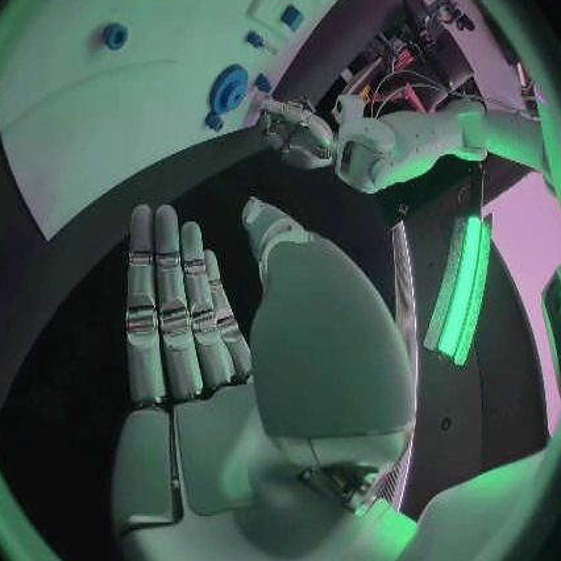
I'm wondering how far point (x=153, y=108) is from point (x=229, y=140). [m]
0.225
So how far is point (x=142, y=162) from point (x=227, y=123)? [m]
0.159
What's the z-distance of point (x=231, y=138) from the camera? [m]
0.316
